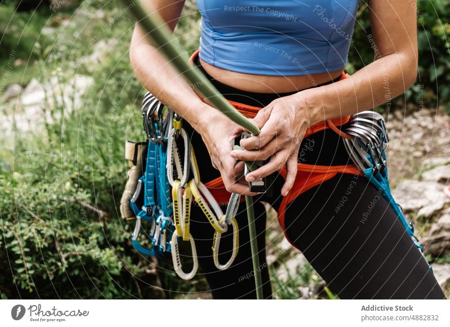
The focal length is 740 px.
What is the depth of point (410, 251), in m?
1.149
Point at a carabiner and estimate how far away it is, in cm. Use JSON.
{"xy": [172, 159], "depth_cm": 123.9}
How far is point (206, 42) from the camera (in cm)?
120.1
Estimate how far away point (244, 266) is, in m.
1.289
